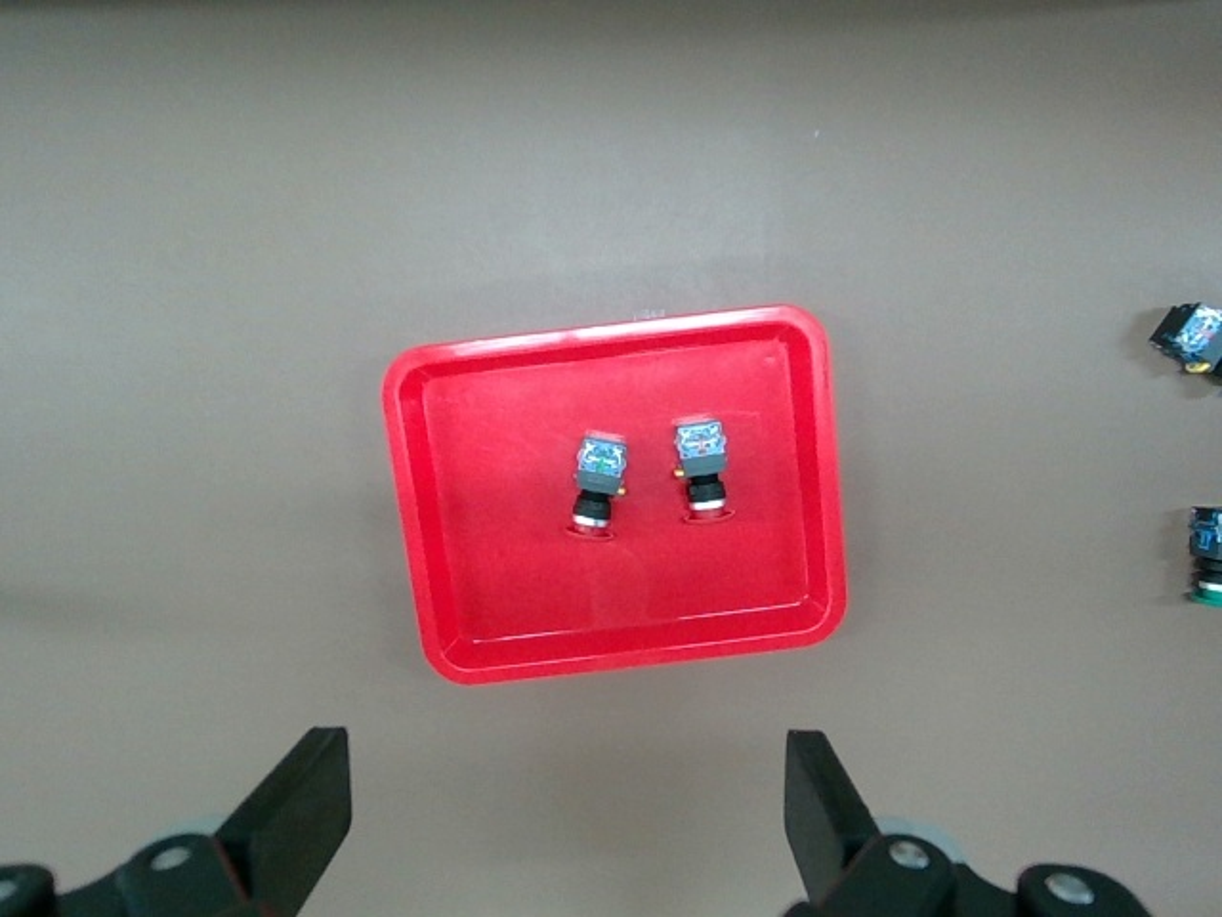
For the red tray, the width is 330 mm.
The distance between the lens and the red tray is 597 mm.
